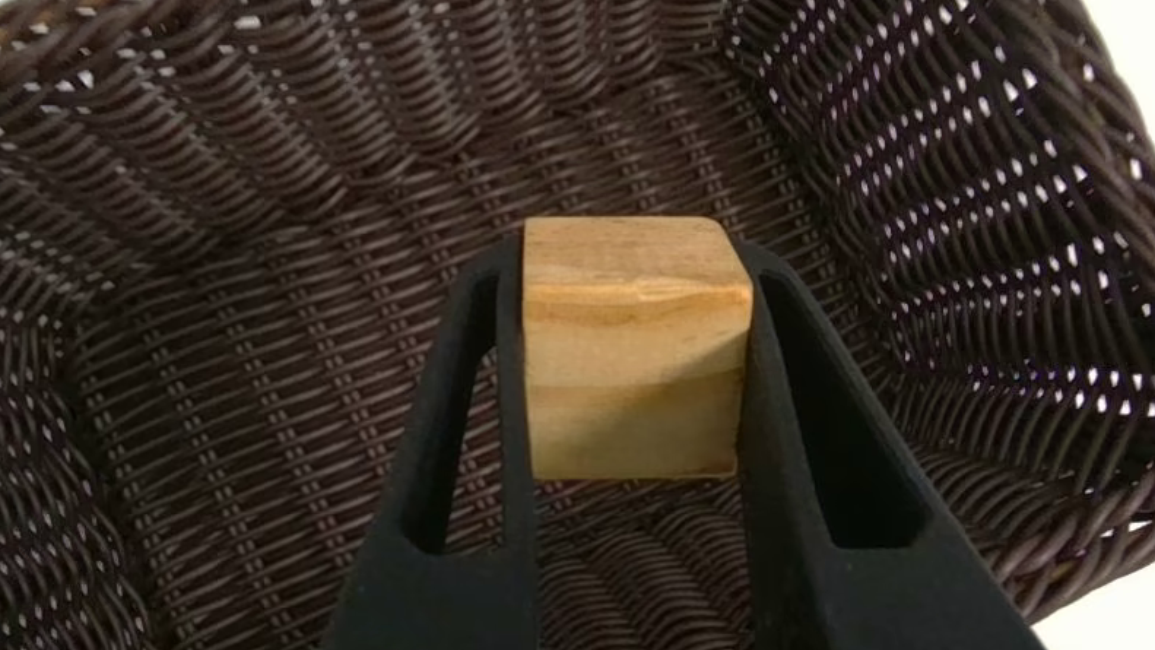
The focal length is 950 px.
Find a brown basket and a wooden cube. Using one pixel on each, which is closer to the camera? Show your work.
Brown basket: at (1144, 249), depth ≈ 19.5 cm
Wooden cube: at (637, 349), depth ≈ 10.5 cm
Depths: 10.5 < 19.5
Closer: wooden cube
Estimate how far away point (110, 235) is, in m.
0.268
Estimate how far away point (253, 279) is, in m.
0.285
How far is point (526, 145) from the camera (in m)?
0.292
